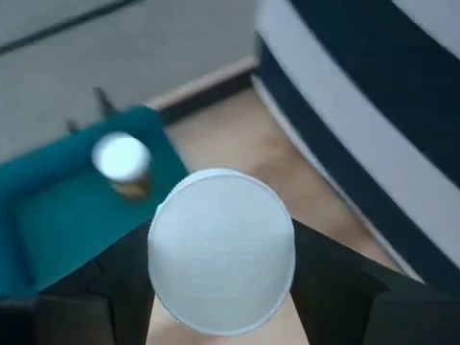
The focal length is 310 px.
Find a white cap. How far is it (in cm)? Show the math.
Location: (121, 154)
Edge pixels: (110, 179), (131, 136)
Size in pixels = sqrt((131 - 110)^2 + (179 - 136)^2) = 48 px
True size: about 4.5 cm
Depth = focal length * true size / size in pixels = 310 * 4.5 / 48 = 29.1 cm
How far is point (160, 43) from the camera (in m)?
1.581
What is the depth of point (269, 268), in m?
0.087
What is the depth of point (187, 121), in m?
0.381
